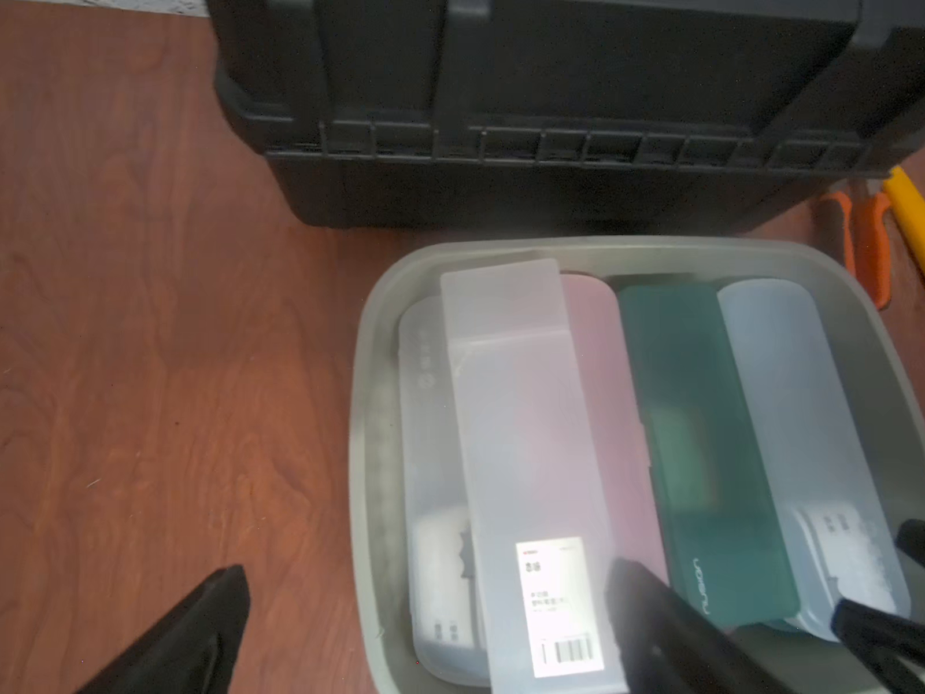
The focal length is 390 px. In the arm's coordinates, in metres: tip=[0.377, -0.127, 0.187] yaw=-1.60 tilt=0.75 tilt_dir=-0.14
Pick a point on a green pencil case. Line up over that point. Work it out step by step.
Green pencil case: at (718, 519)
Where the gripper would land: (408, 516)
Offset right in the image ≈ 0.187 m
Offset up in the image ≈ -0.002 m
Image right, in the arm's axes = (cos(yaw), sin(yaw)) = (cos(-1.60), sin(-1.60)) = (-0.029, -1.000)
Image up, in the arm's axes = (-sin(yaw), cos(yaw)) = (1.000, -0.029)
Move = offset right × image right + offset up × image up = 0.187 × (-0.029, -1.000) + (-0.002) × (1.000, -0.029) = (-0.007, -0.187) m
New position = tip + move = (0.377, -0.127) + (-0.007, -0.187) = (0.370, -0.314) m
Length of the move = √((-0.007)² + (-0.187)²) = 0.187 m
Lined up before moving (within 0.02 m)? 0.187 ≥ 0.02, so no
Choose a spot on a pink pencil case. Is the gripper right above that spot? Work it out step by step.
Pink pencil case: at (591, 299)
Where the gripper would land: (408, 516)
Offset right in the image ≈ 0.125 m
Offset up in the image ≈ 0.132 m
Image right, in the arm's axes = (cos(yaw), sin(yaw)) = (cos(-1.60), sin(-1.60)) = (-0.029, -1.000)
Image up, in the arm's axes = (-sin(yaw), cos(yaw)) = (1.000, -0.029)
Move = offset right × image right + offset up × image up = 0.125 × (-0.029, -1.000) + 0.132 × (1.000, -0.029) = (0.128, -0.129) m
New position = tip + move = (0.377, -0.127) + (0.128, -0.129) = (0.505, -0.256) m
Length of the move = √(0.128² + (-0.129)²) = 0.182 m
Lined up (within 0.02 m)? 0.182 ≥ 0.02, so no
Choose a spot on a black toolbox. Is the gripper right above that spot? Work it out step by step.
Black toolbox: at (564, 114)
Where the gripper would land: (408, 516)
Offset right in the image ≈ 0.077 m
Offset up in the image ≈ 0.195 m
Image right, in the arm's axes = (cos(yaw), sin(yaw)) = (cos(-1.60), sin(-1.60)) = (-0.029, -1.000)
Image up, in the arm's axes = (-sin(yaw), cos(yaw)) = (1.000, -0.029)
Move = offset right × image right + offset up × image up = 0.077 × (-0.029, -1.000) + 0.195 × (1.000, -0.029) = (0.193, -0.083) m
New position = tip + move = (0.377, -0.127) + (0.193, -0.083) = (0.570, -0.210) m
Length of the move = √(0.193² + (-0.083)²) = 0.210 m
Lined up (within 0.02 m)? 0.210 ≥ 0.02, so no
